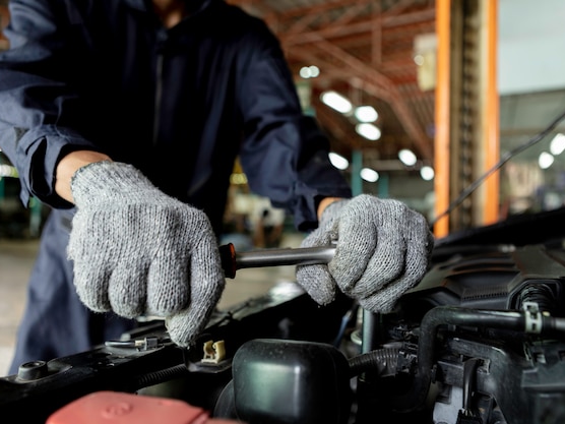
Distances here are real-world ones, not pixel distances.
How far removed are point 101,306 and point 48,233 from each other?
952 mm

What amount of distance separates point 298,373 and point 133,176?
1.28ft

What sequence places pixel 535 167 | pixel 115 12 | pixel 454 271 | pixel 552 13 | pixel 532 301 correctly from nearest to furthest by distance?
pixel 532 301 → pixel 454 271 → pixel 115 12 → pixel 552 13 → pixel 535 167

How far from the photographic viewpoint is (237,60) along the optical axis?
4.79ft

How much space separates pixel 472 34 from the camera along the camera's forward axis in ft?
9.03

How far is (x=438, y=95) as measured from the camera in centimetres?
266

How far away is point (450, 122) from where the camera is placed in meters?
2.62

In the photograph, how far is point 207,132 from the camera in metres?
1.42

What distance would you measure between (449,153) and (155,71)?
180 centimetres

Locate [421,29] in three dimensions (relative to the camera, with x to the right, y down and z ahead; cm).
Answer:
(211, -277, 722)

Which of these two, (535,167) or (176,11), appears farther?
(535,167)

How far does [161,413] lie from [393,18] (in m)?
7.25

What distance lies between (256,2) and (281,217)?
170 inches

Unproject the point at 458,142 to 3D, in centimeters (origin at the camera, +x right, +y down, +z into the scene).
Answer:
(99, -39, 267)

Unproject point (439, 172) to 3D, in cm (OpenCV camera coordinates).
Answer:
(87, -22, 262)

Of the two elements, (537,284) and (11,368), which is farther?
(11,368)

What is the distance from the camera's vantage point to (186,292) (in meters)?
0.60

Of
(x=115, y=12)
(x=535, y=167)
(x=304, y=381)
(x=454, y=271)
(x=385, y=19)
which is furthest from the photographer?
(x=385, y=19)

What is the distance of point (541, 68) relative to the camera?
2.69 m

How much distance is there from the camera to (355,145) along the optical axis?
15.2 meters

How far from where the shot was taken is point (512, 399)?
0.58 meters

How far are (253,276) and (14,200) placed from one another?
10322 millimetres
